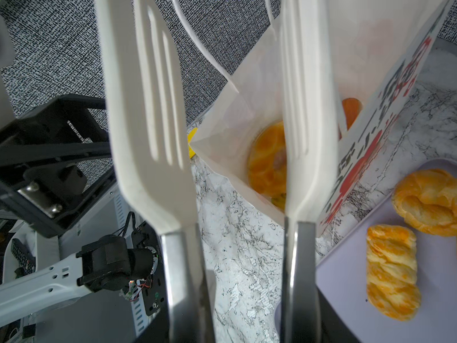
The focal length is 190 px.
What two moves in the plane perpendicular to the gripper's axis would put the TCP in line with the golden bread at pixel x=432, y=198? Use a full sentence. It's 24.7 centimetres right and 6.4 centimetres down in the gripper's frame.
